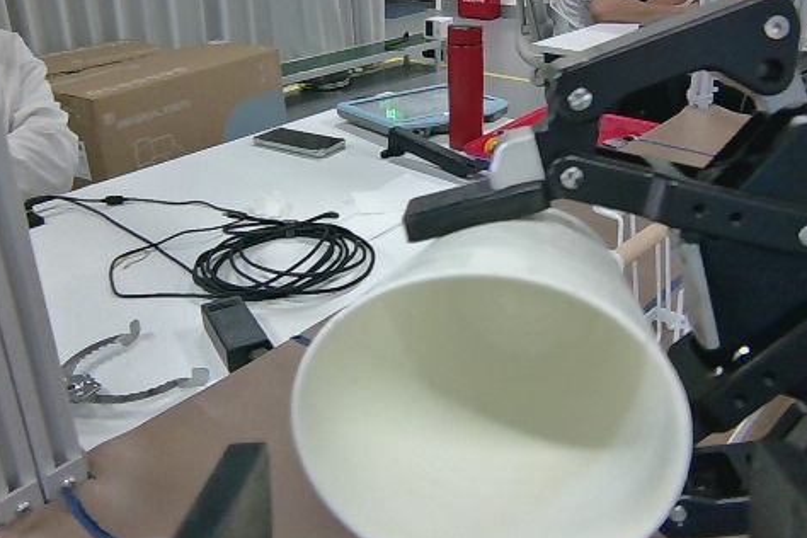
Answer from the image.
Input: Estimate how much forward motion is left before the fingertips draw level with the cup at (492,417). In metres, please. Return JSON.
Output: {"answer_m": 0.057}
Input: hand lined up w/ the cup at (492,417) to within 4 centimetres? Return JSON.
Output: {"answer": true}
